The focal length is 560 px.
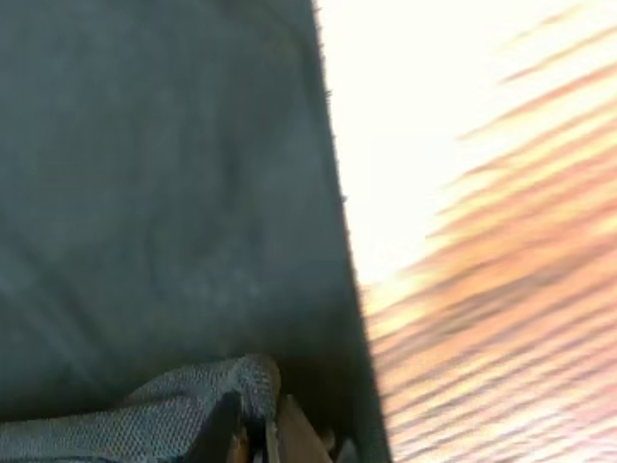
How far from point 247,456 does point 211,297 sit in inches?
3.33

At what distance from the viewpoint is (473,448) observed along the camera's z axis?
15.4 centimetres

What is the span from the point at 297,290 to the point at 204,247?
0.096ft

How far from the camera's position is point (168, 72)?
0.154 m

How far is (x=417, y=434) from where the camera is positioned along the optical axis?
0.512 feet

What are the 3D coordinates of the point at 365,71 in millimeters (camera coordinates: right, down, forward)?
(15, -44, 152)

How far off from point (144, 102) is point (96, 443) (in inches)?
4.06

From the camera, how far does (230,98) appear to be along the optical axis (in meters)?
0.153

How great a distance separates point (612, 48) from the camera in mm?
143

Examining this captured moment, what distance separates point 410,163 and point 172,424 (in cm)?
9.9

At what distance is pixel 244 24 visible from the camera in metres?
0.151

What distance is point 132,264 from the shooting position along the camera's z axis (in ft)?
0.532

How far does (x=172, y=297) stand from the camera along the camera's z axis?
0.161 metres

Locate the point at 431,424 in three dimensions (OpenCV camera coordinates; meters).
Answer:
(0.033, 0.052, 0.155)

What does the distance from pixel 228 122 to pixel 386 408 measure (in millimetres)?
91

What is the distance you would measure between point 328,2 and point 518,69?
53mm

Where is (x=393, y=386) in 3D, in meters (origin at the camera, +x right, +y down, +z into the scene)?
(0.023, 0.042, 0.156)

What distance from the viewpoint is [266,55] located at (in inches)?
5.98
